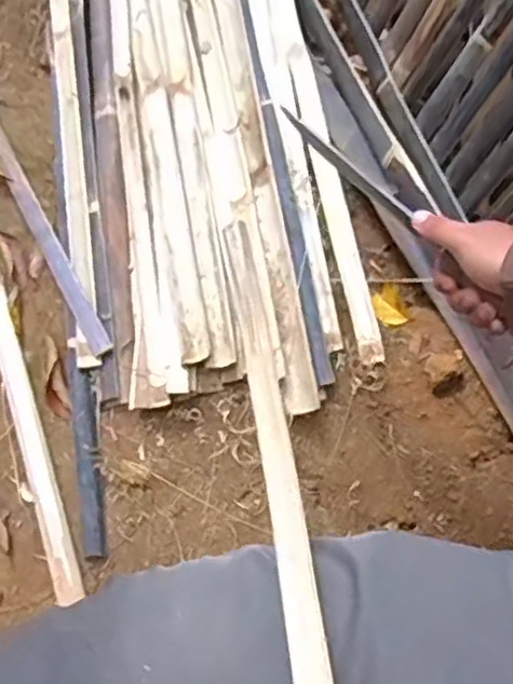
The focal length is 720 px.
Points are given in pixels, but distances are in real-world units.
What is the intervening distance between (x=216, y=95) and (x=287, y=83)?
4.25 inches

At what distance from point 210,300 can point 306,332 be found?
136mm

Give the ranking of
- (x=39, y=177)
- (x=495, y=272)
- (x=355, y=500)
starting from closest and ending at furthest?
(x=495, y=272) < (x=355, y=500) < (x=39, y=177)

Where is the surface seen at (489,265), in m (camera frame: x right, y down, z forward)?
(0.192, -0.061, 0.612)

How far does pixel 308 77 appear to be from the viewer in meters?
1.13

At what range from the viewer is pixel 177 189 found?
105.1cm

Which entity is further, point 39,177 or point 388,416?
point 39,177

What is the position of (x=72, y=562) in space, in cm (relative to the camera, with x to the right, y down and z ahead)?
(-22.0, 26.4, 83.0)

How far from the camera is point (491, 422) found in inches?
35.64

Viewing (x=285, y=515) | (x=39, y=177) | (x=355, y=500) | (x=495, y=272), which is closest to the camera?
(x=285, y=515)

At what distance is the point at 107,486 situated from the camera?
0.88 meters

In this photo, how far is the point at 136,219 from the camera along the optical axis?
3.391 ft

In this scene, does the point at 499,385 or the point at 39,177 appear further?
the point at 39,177

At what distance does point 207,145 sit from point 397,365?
17.06 inches

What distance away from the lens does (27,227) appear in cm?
102.4

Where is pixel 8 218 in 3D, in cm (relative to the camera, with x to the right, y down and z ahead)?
(-35.2, -17.4, 103.2)

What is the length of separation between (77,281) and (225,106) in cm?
35.5

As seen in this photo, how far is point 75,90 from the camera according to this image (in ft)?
3.75

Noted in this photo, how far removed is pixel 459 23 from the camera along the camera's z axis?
999 mm

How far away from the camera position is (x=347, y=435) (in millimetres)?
899

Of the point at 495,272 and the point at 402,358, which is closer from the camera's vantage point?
the point at 495,272

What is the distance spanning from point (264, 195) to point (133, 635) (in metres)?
0.72
